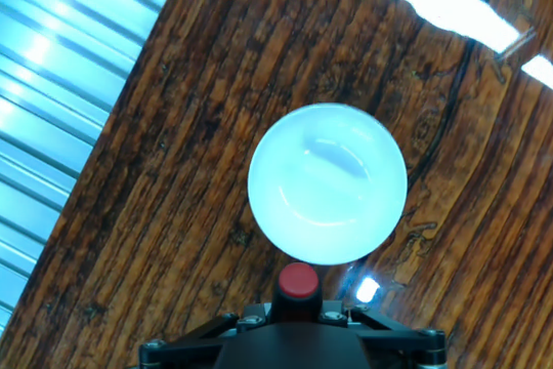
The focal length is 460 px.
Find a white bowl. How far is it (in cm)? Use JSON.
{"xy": [328, 169], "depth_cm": 51.0}
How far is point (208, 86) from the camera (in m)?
0.512
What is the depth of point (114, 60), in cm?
50.7
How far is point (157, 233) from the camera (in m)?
0.511
